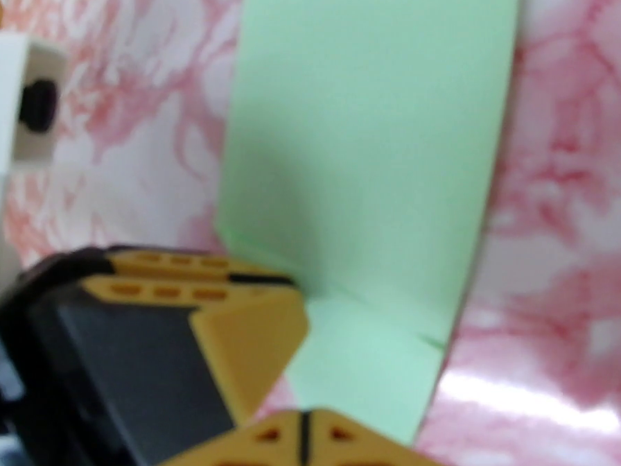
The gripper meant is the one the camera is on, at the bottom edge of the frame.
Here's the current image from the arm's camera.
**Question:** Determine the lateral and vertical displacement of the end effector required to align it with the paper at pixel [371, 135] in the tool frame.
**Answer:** right by 1.5 centimetres / up by 4.4 centimetres

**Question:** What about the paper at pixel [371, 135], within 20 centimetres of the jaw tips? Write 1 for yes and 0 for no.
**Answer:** 1

